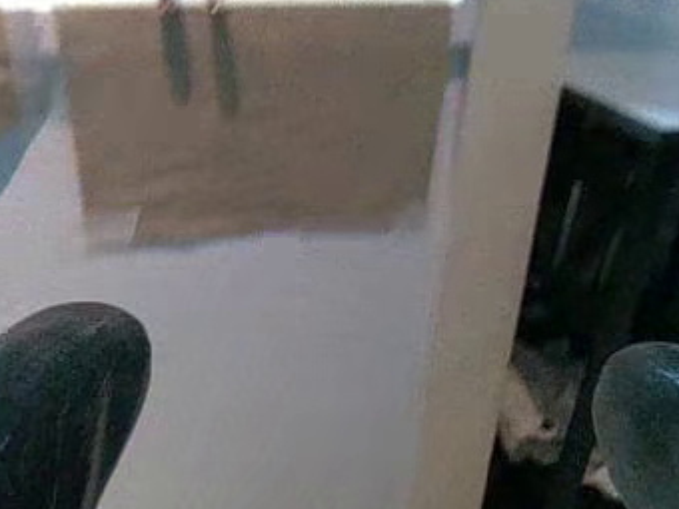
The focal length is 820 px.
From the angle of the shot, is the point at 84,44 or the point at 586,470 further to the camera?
the point at 586,470

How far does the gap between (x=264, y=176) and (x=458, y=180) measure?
0.188 m

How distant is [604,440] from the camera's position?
0.104m

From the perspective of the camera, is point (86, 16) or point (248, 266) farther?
point (248, 266)

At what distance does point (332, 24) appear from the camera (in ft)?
2.256

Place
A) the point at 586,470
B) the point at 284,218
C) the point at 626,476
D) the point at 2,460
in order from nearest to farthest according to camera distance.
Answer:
the point at 2,460, the point at 626,476, the point at 284,218, the point at 586,470

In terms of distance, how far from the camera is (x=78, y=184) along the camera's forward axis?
0.704 meters

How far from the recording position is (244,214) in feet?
2.479

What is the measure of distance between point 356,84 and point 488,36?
12.4 cm

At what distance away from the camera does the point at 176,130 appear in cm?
69.8

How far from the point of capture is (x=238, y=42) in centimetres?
67.4

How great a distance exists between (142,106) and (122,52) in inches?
1.86

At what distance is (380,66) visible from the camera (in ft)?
2.347

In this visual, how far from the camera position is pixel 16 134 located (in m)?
0.672

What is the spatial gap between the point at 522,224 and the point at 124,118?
0.403 metres

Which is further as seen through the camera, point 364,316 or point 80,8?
point 364,316

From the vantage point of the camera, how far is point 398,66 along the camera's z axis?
2.359 feet

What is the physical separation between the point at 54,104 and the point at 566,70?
0.503 metres

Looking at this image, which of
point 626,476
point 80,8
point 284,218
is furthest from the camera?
point 284,218

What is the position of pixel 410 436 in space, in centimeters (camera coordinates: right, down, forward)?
(8.2, 20.9, 92.6)

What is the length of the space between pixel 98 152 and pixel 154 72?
8.5cm

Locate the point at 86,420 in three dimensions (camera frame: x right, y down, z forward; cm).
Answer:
(-2.6, 1.7, 8.2)

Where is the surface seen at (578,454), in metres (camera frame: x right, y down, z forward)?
(0.264, 0.221, 0.893)
